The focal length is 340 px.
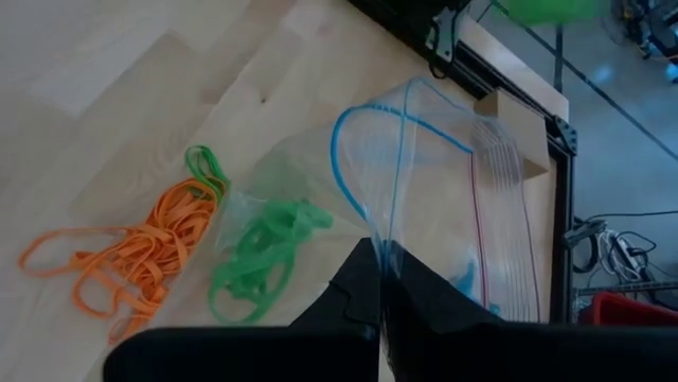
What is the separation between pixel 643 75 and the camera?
334.8 cm

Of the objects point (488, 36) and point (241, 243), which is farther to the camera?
point (488, 36)

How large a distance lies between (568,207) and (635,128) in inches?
123.05

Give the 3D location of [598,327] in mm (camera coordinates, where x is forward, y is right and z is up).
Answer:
(35, 26, -14)

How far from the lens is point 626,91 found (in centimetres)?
302.4

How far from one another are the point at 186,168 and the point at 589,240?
2.296 meters

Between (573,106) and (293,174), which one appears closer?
(293,174)

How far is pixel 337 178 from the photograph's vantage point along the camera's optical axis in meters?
0.399

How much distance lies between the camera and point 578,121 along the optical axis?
2450 millimetres

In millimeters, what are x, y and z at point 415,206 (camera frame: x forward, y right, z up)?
(442, 93, -19)

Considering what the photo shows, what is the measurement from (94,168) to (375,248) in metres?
0.301

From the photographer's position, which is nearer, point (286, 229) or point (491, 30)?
point (286, 229)

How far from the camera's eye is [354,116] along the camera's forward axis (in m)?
0.446

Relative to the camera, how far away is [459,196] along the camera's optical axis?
483mm

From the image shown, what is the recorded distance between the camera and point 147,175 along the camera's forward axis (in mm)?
310

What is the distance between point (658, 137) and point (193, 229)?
13.064 ft

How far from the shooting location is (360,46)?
1.631ft
